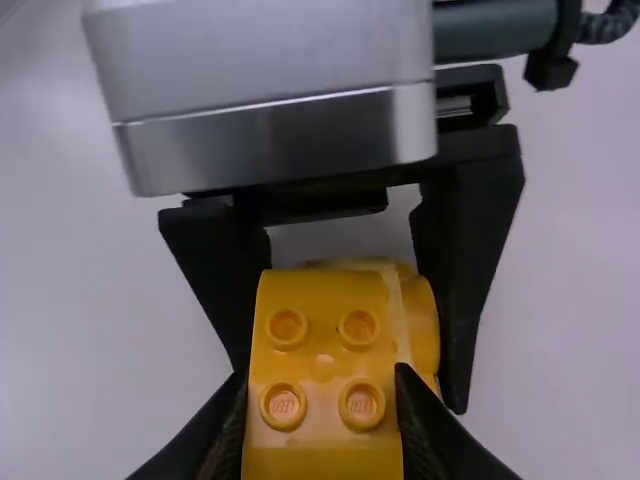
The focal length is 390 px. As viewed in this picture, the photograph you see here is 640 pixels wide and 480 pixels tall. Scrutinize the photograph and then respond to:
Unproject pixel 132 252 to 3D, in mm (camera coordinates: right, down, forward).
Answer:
(-88, 4, 182)

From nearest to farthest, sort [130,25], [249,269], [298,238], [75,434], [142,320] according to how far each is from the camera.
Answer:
[130,25] → [249,269] → [75,434] → [142,320] → [298,238]

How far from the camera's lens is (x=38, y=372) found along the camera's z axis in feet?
0.497

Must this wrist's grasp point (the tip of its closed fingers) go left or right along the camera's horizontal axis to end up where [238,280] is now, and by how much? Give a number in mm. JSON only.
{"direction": "left", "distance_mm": 25}

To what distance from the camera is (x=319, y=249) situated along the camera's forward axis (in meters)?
0.180

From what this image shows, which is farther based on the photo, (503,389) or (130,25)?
(503,389)

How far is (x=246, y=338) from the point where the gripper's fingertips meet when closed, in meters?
0.035

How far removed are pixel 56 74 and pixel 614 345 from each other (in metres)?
0.353

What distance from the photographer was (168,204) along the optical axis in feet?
0.648

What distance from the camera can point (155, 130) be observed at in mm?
66

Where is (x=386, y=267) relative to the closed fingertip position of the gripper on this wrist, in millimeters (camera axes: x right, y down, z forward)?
(17, -28, 15)

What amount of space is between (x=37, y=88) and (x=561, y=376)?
1.102ft

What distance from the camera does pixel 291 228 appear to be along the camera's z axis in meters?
0.187

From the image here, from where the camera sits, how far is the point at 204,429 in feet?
0.211

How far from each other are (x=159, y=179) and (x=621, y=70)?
0.307 metres

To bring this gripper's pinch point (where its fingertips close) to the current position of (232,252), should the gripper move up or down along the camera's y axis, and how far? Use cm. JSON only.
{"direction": "up", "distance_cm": 3.3}

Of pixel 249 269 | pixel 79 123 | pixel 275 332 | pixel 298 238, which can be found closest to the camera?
pixel 275 332

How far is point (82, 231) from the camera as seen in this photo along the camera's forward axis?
189 mm

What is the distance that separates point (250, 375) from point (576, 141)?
223 millimetres

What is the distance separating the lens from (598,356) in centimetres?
14.9

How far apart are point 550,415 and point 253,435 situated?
114 millimetres

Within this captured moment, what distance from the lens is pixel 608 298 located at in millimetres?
163

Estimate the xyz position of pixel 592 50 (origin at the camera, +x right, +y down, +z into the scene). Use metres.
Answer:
(0.186, -0.133, 0.266)

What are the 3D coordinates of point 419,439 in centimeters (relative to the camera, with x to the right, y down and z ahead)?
(1.8, 3.5, 7.1)

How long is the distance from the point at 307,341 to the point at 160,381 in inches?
3.45

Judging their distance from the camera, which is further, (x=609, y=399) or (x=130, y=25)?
(x=609, y=399)

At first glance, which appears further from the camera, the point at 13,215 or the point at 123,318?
the point at 13,215
